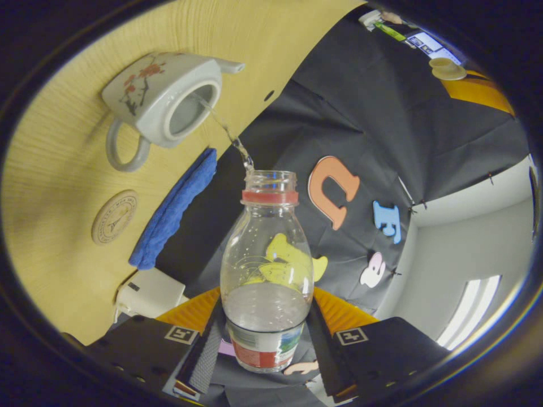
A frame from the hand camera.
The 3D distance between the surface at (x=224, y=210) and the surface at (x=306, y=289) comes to 0.591 m.
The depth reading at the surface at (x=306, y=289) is 0.099 m.
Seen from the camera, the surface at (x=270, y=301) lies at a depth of 0.091 m.
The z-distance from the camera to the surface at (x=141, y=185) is 0.243 m.
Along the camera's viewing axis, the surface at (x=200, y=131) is 0.318 m out.
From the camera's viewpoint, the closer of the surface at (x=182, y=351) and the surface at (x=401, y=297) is the surface at (x=182, y=351).
